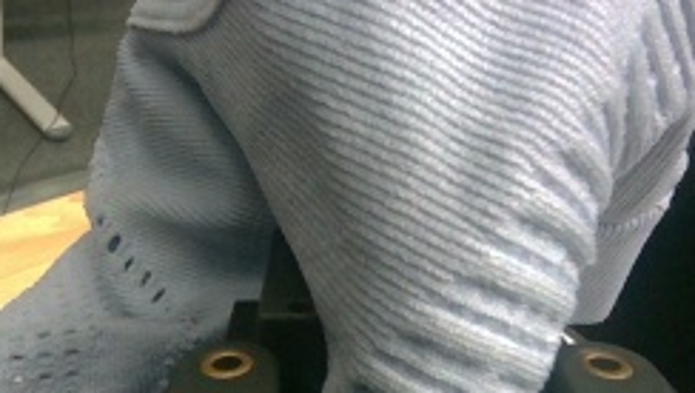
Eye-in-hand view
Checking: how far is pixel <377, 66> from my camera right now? The z-distance from the camera to pixel <377, 66> is 6.6 centimetres.
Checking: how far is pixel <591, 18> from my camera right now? The z-distance from the camera to pixel <591, 18> is 6.9 centimetres.
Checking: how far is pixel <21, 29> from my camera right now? The z-distance from the camera to pixel <21, 29> is 189.5 centimetres.
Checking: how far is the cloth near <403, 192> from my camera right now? The z-distance from the camera to the cloth near <403, 192> is 6.6 centimetres.
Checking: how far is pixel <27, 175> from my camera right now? The z-distance from the camera to pixel <27, 175> is 139.0 centimetres.
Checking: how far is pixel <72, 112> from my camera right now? The z-distance from the camera to pixel <72, 112> is 164.5 centimetres.
